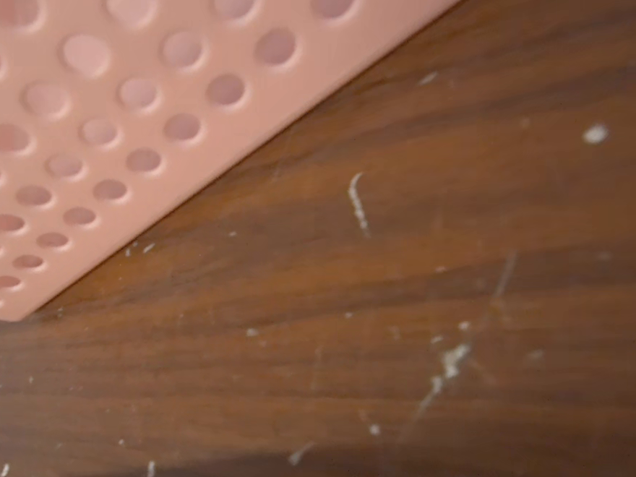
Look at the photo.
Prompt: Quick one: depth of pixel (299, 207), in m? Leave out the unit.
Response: 0.128

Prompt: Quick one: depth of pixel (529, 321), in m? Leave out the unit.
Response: 0.098

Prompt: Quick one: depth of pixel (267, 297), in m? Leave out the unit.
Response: 0.125

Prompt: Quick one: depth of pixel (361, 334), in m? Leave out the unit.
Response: 0.111

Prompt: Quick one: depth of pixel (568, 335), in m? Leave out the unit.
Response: 0.095

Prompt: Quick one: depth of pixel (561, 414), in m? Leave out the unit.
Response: 0.092

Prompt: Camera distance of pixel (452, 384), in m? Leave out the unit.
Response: 0.100

